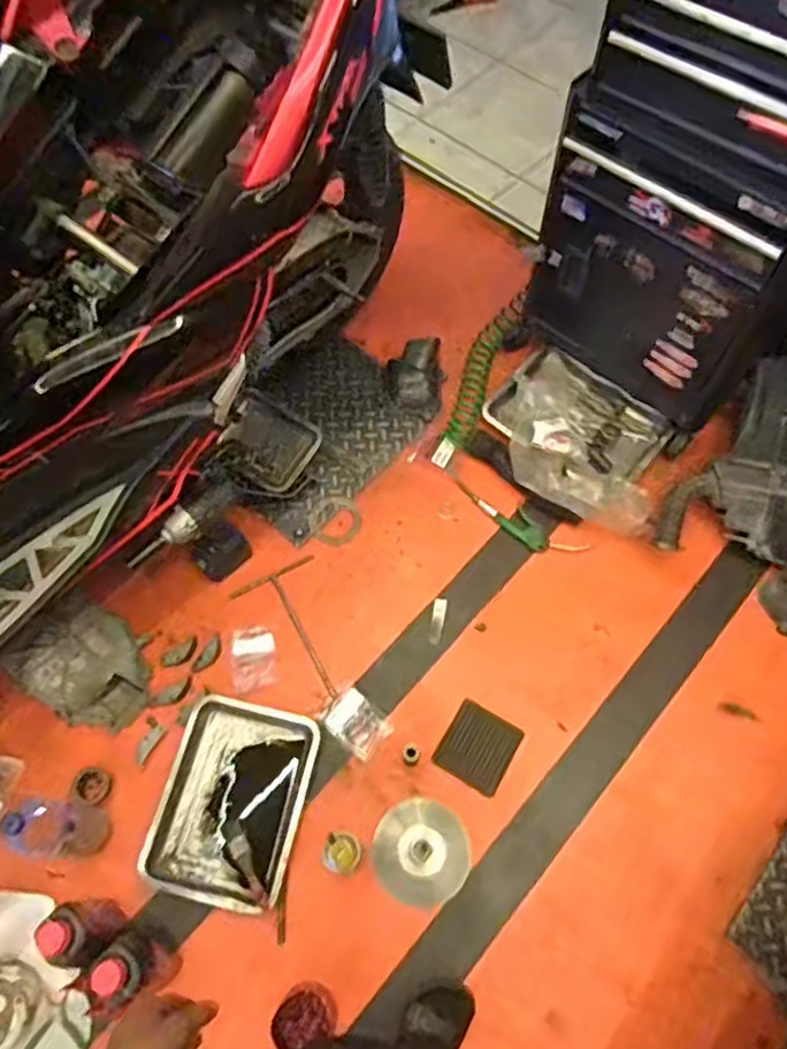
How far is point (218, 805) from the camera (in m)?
1.313
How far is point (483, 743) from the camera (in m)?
1.357
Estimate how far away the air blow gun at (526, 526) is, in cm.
155.1
